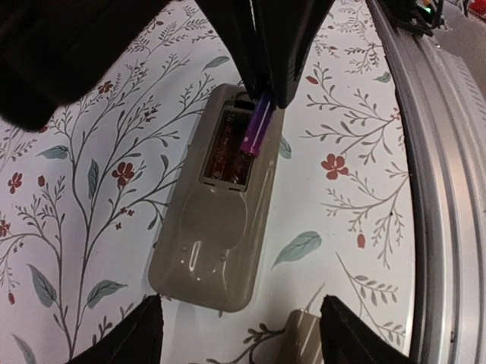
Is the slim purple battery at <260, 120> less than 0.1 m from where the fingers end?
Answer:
yes
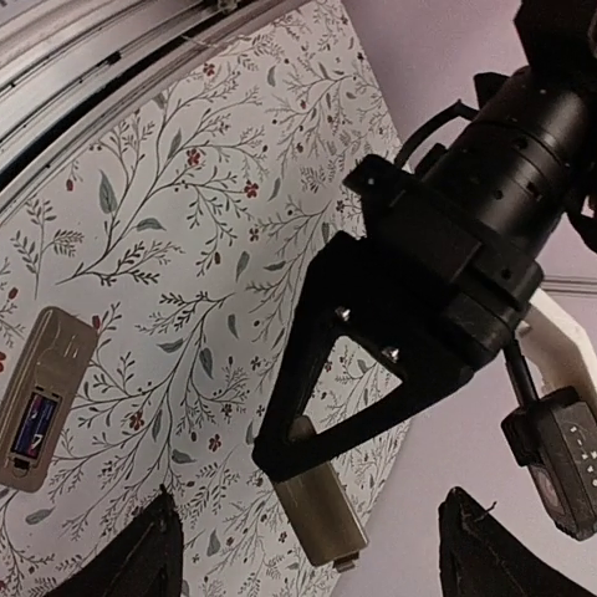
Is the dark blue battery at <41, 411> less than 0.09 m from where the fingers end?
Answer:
no
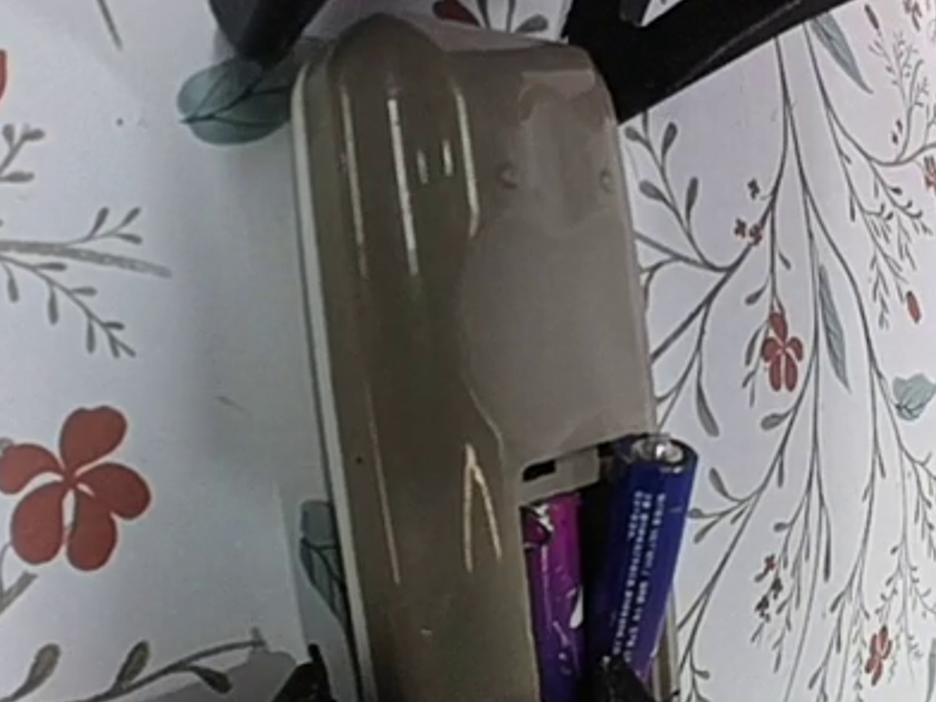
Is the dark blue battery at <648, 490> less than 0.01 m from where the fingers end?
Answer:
no
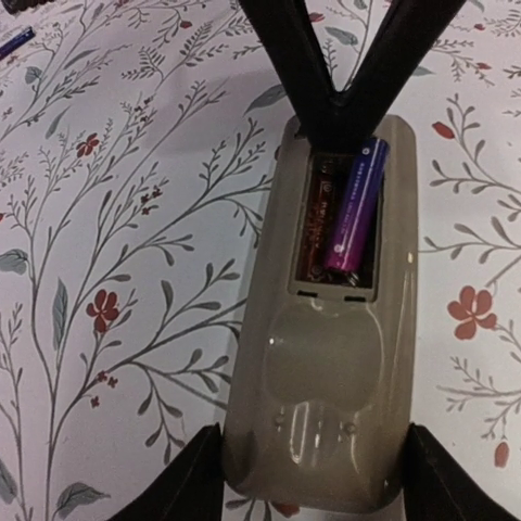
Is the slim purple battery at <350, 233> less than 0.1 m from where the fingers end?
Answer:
yes
